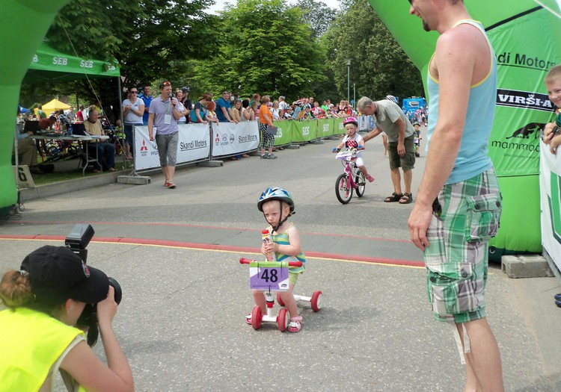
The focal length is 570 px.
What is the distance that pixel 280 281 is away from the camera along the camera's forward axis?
4020 mm

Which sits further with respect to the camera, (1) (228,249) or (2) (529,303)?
(1) (228,249)

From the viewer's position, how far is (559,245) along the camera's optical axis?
445 cm

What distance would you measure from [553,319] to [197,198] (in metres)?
7.23

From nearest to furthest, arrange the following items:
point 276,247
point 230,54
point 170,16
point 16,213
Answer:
point 276,247, point 16,213, point 170,16, point 230,54

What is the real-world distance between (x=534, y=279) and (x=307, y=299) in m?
2.15

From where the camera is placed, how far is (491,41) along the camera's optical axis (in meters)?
5.00

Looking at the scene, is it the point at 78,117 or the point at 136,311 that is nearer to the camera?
the point at 136,311

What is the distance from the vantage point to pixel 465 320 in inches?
96.2

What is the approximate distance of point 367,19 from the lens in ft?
212

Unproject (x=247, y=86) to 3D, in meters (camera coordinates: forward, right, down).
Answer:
(46.56, -2.67, -8.97)

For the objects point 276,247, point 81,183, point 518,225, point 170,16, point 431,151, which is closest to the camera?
point 431,151

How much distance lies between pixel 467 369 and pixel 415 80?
6448cm

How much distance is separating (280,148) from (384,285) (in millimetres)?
16979

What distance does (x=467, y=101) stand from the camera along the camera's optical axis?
7.60ft

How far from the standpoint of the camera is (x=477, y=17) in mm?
5047

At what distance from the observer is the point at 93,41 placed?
40.1ft

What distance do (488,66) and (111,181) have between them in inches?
467

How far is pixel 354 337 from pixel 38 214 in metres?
6.92

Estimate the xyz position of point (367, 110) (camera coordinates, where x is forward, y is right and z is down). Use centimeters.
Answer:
(879, 135, -132)

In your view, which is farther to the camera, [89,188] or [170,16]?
[170,16]

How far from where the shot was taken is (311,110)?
27.7 m

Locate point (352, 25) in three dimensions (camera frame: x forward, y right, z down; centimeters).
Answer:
(6581, 838, -1989)
